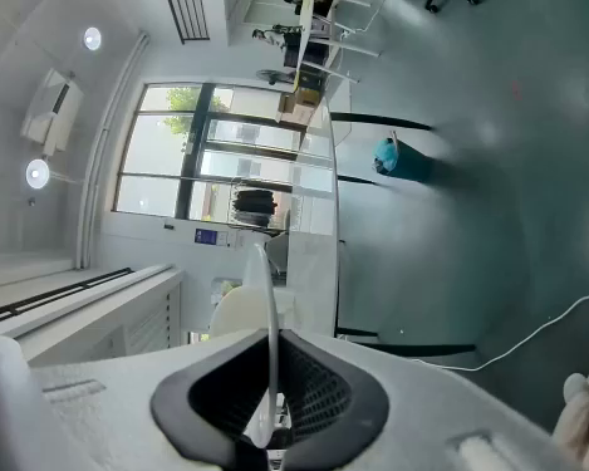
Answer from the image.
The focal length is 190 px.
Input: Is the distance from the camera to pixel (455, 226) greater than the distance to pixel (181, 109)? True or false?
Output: false
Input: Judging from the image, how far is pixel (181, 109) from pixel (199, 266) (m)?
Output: Straight line: 3.86 meters.
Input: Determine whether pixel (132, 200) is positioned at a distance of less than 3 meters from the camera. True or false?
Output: false
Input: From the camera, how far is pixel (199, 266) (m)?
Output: Roughly 3.65 meters.
